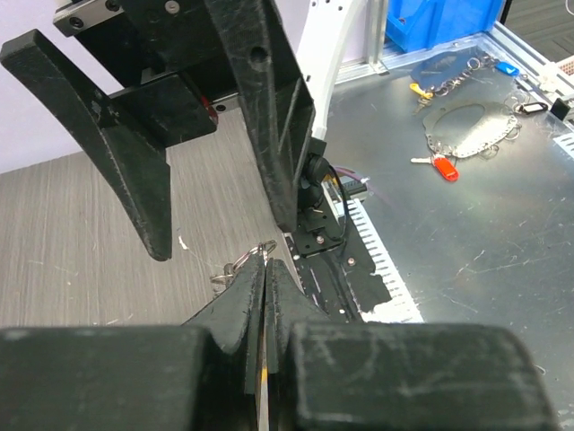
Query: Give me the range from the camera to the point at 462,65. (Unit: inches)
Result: 30.6 inches
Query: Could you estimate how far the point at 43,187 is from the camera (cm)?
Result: 68.9 centimeters
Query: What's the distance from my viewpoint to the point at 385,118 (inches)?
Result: 28.0 inches
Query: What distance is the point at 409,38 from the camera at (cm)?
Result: 79.4 centimeters
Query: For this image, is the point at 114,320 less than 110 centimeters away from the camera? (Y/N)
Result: Y
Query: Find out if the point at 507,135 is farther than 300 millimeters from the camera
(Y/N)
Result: Y
